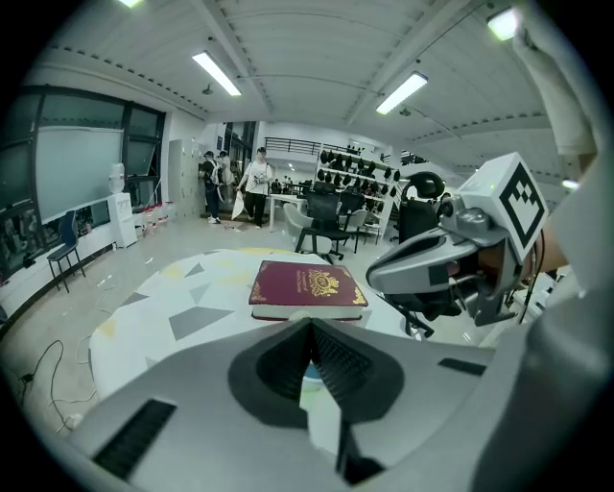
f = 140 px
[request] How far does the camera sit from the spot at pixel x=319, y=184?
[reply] It's roughly 83 inches from the lens.
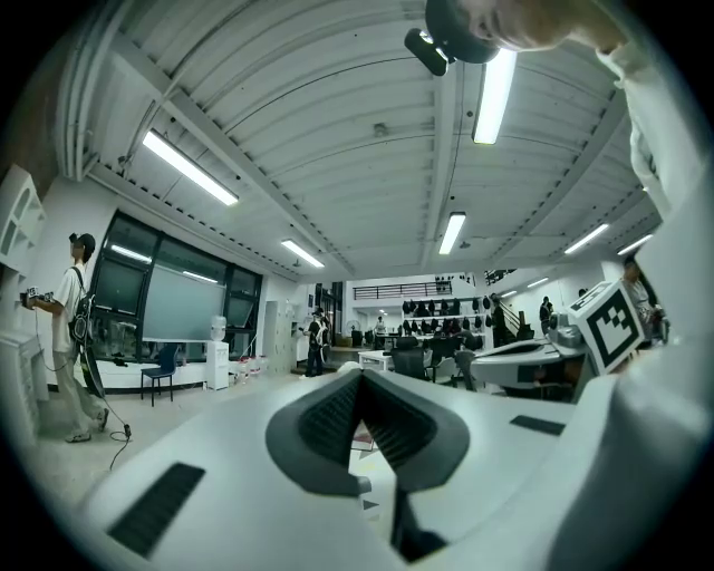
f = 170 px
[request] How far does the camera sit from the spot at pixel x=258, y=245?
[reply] It's roughly 131 inches from the lens.
